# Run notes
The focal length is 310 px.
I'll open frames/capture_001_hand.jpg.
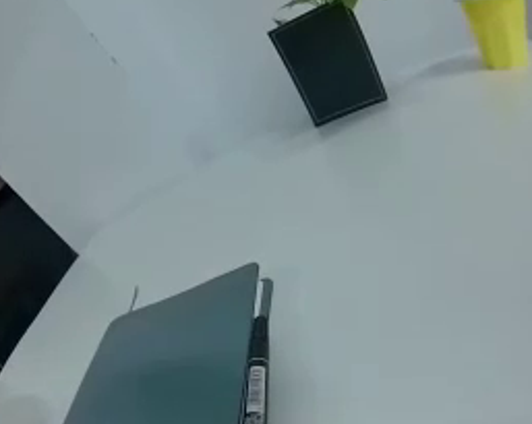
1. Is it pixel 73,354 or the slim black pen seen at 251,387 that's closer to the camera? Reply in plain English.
It's the slim black pen seen at 251,387.
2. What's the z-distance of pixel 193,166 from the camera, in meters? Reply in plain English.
Maybe 0.538 m.
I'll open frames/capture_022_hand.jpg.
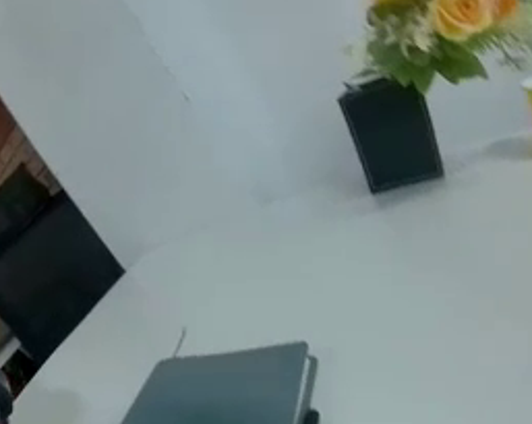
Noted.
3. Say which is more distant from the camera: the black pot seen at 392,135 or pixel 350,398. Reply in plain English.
Looks like the black pot seen at 392,135.
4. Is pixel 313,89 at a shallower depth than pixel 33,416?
no
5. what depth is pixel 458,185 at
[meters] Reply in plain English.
0.313 m.
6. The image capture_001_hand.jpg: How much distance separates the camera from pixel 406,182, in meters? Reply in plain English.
It's about 0.202 m away.
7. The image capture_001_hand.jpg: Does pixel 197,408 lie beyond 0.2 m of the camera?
no
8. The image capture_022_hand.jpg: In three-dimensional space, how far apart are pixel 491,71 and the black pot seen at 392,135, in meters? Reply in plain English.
About 0.177 m.
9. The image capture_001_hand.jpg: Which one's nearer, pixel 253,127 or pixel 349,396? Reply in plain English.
Pixel 349,396 is closest.
